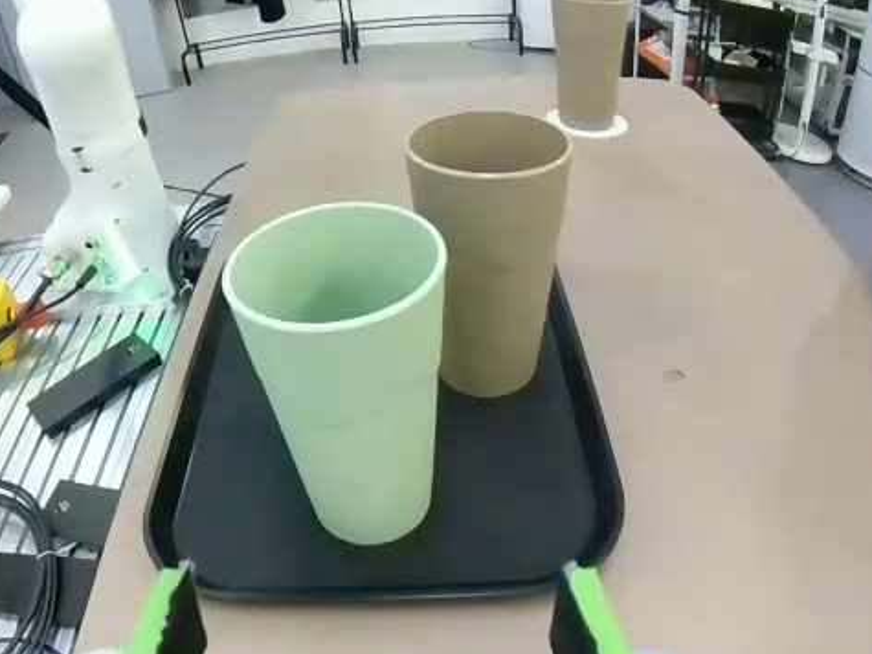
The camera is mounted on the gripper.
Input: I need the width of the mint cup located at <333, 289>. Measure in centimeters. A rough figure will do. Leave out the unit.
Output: 7
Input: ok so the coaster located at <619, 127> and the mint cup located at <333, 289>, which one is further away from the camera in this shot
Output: coaster
